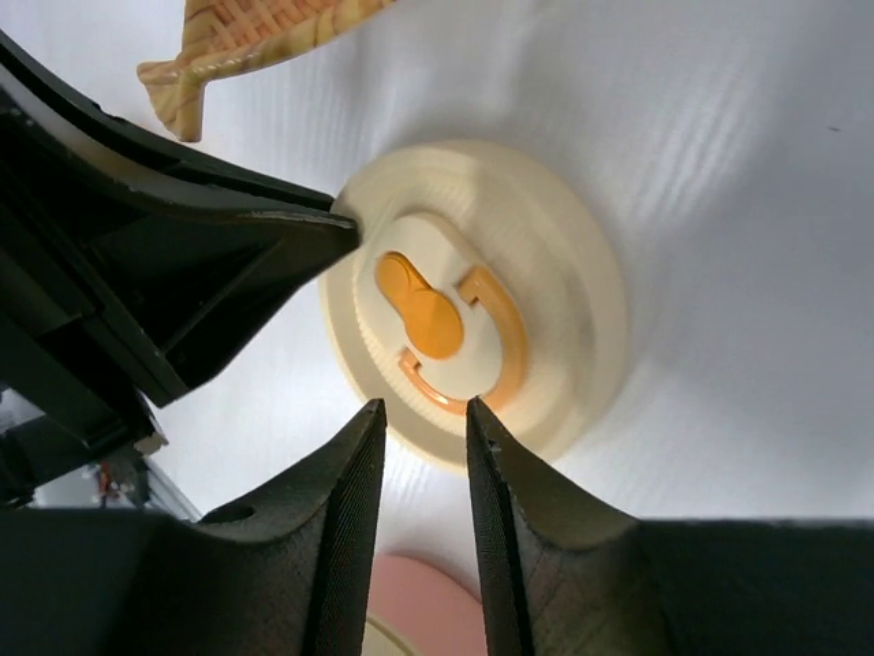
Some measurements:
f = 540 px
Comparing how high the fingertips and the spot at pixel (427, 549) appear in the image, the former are higher.
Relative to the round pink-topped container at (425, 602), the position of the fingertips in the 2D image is higher.
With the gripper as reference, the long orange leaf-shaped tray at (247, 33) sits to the left.
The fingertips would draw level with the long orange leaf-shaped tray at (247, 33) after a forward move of 9.0 cm.
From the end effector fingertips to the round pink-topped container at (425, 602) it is 13.1 cm.
